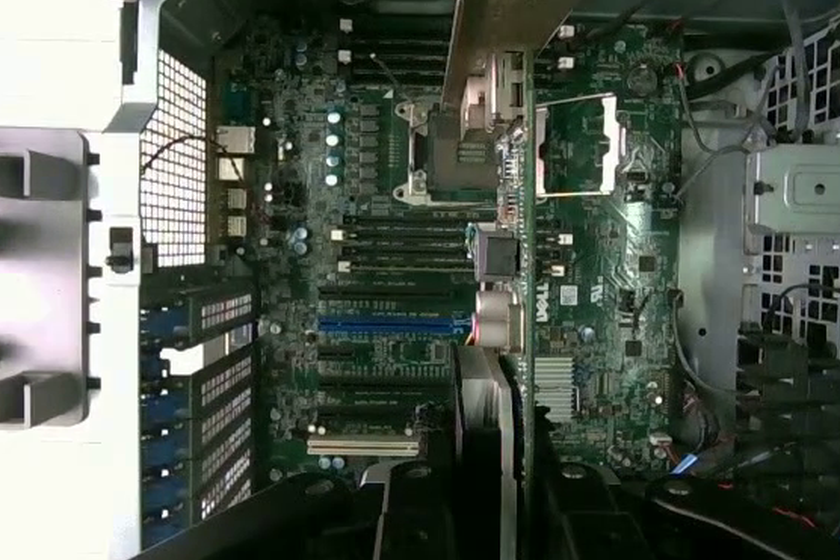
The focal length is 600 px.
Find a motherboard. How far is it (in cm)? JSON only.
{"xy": [358, 203], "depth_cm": 40.1}
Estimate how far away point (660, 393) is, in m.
0.41
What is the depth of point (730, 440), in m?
0.41
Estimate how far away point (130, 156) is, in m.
0.25
